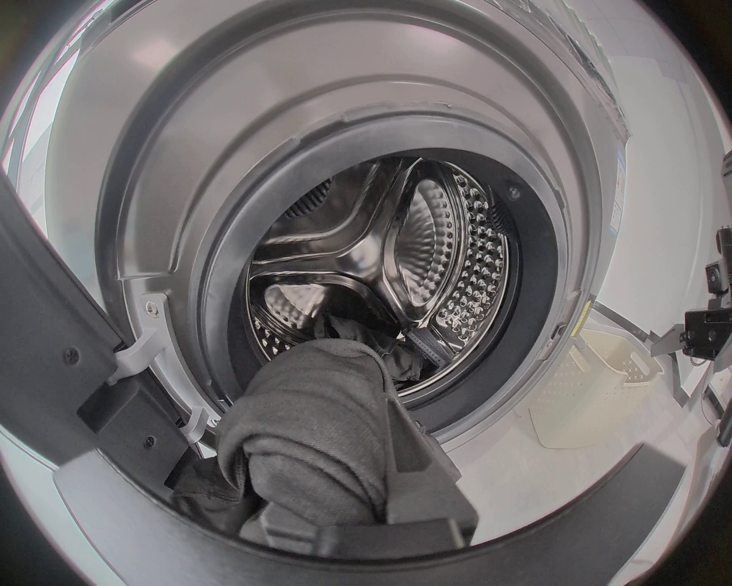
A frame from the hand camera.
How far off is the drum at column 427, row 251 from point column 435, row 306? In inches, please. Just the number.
5.6
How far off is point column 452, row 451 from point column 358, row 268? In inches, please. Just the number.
14.8
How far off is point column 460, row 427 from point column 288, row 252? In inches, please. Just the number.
16.0
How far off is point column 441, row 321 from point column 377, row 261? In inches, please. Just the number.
8.9
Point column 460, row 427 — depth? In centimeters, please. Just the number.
22.1
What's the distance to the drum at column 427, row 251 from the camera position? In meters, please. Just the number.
0.433
